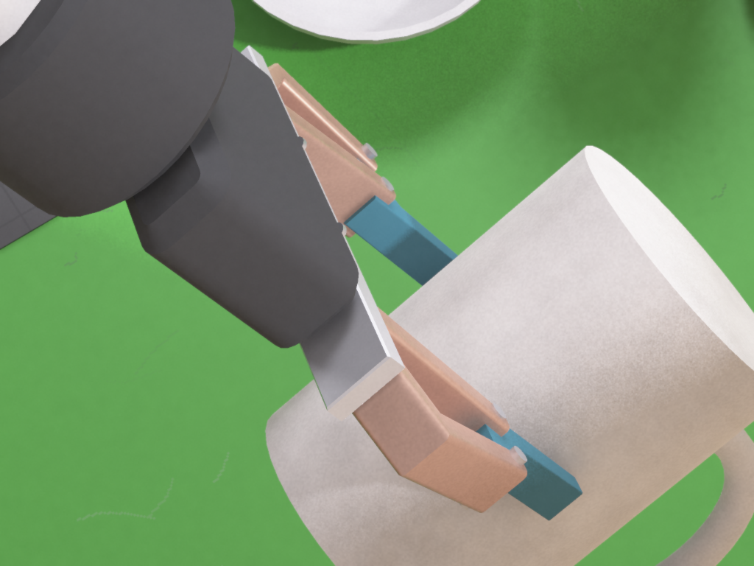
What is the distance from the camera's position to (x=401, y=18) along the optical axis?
902 millimetres

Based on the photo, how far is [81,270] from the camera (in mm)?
879

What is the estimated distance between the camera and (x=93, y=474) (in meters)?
0.85

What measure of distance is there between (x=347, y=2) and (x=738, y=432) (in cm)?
30.4

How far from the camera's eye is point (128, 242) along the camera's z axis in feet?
2.90

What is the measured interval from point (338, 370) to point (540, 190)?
105 mm

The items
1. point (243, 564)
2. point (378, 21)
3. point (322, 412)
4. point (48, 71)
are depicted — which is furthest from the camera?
point (378, 21)

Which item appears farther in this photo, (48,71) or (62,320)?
(62,320)

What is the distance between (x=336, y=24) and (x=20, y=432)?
0.17 metres

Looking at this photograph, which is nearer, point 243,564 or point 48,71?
point 48,71

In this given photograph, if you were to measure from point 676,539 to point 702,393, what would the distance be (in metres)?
0.22

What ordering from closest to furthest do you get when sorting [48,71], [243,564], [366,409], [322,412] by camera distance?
[48,71] < [366,409] < [322,412] < [243,564]

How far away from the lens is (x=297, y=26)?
2.871 ft

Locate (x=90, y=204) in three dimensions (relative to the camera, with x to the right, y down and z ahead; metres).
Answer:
(-0.061, -0.017, 0.559)

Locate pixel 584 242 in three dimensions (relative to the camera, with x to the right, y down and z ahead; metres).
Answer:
(0.050, -0.010, 0.631)

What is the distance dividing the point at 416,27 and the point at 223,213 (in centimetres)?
33.5

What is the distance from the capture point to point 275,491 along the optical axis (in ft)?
2.80

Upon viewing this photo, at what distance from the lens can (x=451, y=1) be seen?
2.948 feet

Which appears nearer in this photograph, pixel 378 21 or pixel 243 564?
pixel 243 564

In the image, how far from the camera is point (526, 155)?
894 mm

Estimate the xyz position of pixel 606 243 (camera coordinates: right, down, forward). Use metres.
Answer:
(0.055, -0.009, 0.628)

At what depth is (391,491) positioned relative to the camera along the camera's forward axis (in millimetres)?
643
